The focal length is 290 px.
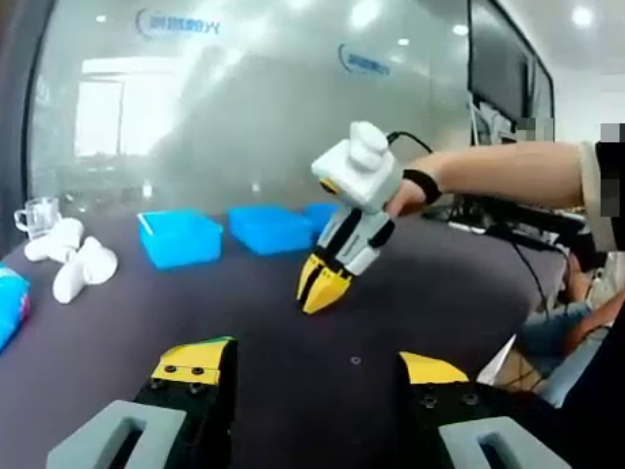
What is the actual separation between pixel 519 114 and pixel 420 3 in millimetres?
667

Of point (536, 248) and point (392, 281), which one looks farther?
point (536, 248)

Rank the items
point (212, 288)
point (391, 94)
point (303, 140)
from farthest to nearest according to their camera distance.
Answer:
point (391, 94) → point (303, 140) → point (212, 288)

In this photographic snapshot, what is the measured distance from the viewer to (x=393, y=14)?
0.871m

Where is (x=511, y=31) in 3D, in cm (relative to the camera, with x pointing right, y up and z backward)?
(168.4, 169.4, -152.0)

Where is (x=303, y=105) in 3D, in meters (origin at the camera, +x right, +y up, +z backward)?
(-0.030, 0.392, -0.811)

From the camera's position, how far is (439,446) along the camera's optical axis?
52 millimetres

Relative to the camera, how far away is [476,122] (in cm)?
79.3

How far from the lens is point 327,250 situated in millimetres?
337

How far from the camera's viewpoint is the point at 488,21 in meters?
0.627

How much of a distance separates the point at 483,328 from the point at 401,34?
113.3 centimetres

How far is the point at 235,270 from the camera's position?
0.418m

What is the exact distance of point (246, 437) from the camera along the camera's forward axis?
0.480 ft

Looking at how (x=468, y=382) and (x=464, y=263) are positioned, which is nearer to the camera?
(x=468, y=382)

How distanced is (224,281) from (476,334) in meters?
0.323

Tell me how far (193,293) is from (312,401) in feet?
0.708

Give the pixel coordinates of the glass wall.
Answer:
(267, 72)

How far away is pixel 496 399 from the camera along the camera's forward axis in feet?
0.208
